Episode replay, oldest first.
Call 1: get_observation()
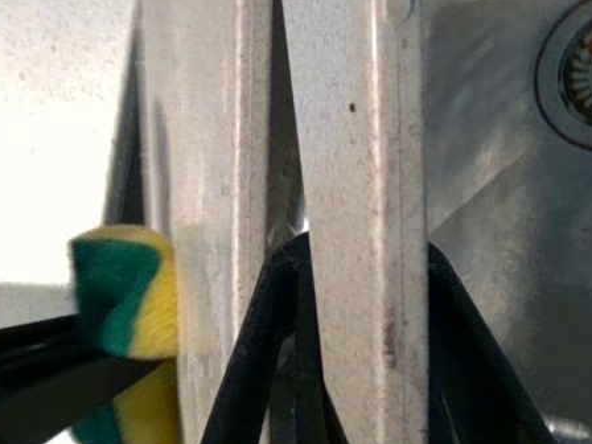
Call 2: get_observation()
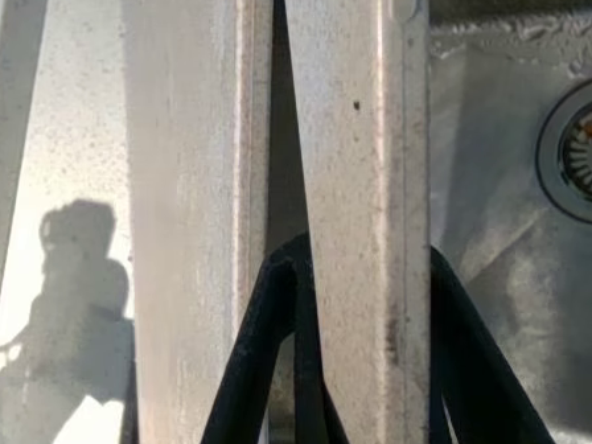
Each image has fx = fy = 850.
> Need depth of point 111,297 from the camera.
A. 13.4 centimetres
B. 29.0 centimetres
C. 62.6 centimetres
C
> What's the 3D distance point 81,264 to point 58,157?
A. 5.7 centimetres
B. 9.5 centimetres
B
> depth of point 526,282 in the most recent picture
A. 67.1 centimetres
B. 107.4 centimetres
A
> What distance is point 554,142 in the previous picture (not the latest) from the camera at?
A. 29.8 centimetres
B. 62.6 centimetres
B
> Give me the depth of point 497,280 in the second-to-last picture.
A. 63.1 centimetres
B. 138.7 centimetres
A
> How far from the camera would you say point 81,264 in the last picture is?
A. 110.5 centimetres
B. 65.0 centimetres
B
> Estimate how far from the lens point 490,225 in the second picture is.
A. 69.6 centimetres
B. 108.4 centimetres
A
